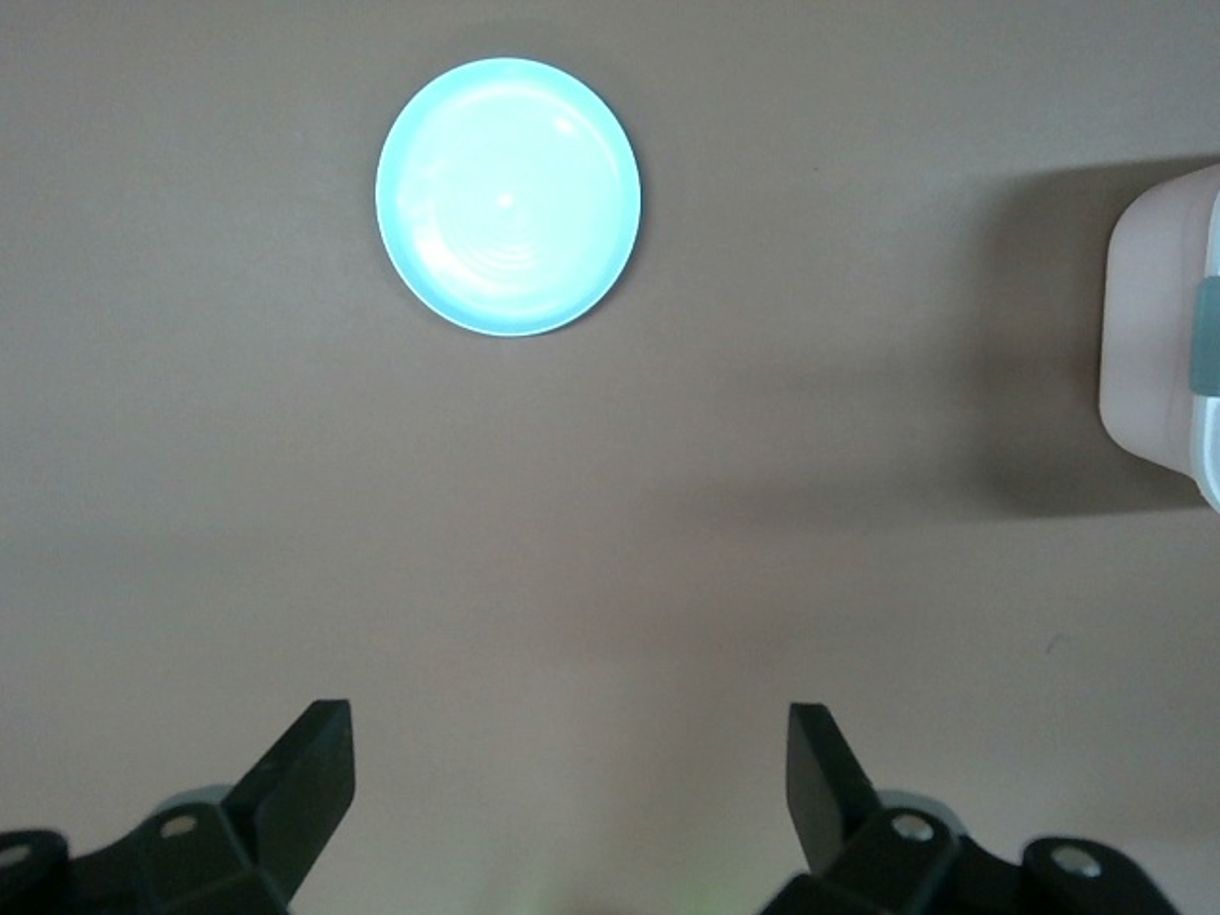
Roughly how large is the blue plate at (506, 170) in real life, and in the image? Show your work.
Real span ≈ 18.5 cm
Edges: (508, 60), (508, 334)
Apparent span = 334 − 60 = 274 px
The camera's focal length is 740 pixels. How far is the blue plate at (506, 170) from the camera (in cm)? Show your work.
Distance from the camera = focal length × real span ÷ apparent span = 740 × 18.5 ÷ 274 = 50.0 cm
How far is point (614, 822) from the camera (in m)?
0.64
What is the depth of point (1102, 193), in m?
0.52
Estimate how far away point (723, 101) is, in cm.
51.5
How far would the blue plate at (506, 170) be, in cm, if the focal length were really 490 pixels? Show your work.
Distance from the camera = focal length × real span ÷ apparent span = 490 × 18.5 ÷ 274 = 33.1 cm
